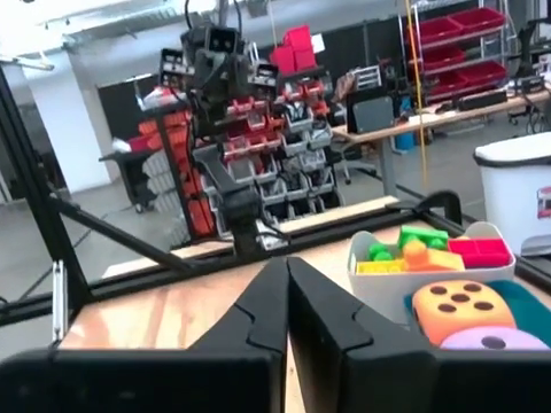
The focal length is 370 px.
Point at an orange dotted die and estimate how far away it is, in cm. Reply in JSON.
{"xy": [458, 305], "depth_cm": 37.0}
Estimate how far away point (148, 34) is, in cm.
497.1
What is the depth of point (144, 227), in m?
3.776
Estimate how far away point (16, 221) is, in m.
5.305
